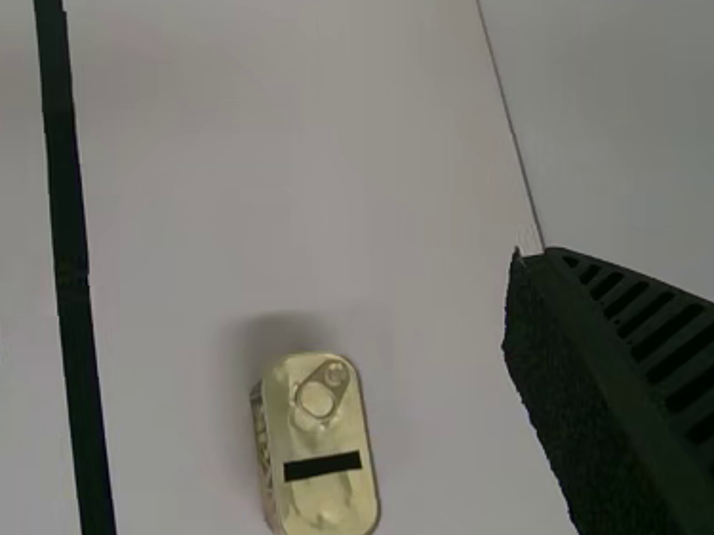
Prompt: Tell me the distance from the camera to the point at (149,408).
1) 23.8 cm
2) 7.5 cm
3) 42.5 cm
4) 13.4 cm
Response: 3) 42.5 cm

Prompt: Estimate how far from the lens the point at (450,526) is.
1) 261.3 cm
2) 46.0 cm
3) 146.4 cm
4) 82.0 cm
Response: 2) 46.0 cm

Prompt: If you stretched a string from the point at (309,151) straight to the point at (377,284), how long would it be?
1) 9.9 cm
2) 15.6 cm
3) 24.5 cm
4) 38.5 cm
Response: 1) 9.9 cm

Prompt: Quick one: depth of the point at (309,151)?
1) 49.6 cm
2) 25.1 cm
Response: 1) 49.6 cm

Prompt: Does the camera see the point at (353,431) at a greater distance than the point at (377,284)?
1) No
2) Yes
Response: 1) No

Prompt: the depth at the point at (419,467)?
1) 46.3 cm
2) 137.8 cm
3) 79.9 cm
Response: 1) 46.3 cm

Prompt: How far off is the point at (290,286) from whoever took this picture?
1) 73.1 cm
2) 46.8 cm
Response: 2) 46.8 cm

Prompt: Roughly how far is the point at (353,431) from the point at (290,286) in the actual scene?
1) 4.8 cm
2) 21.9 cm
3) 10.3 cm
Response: 3) 10.3 cm

